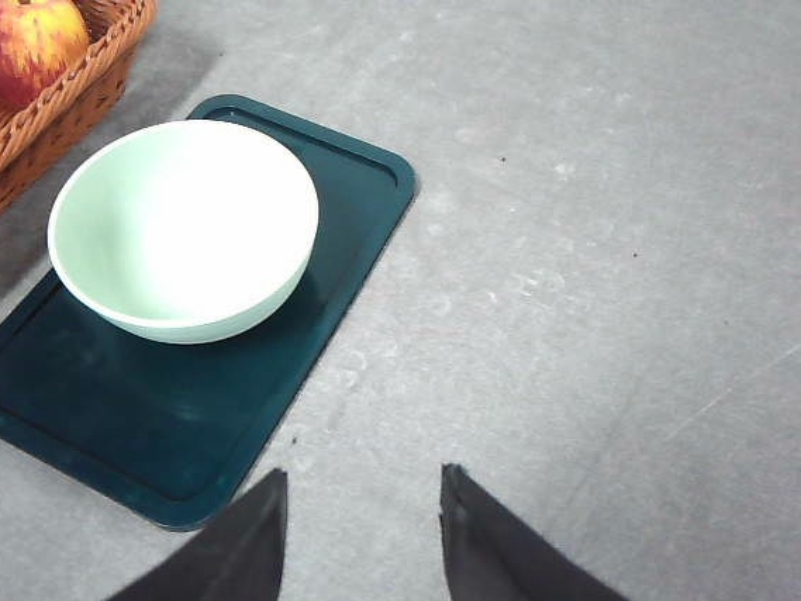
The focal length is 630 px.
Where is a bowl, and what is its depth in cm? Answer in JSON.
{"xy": [183, 225], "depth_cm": 37.6}
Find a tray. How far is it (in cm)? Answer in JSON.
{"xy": [158, 425], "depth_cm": 33.2}
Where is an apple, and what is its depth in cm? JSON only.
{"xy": [27, 41], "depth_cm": 37.5}
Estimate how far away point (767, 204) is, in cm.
41.7
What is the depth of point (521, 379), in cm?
35.3
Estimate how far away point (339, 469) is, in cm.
32.7
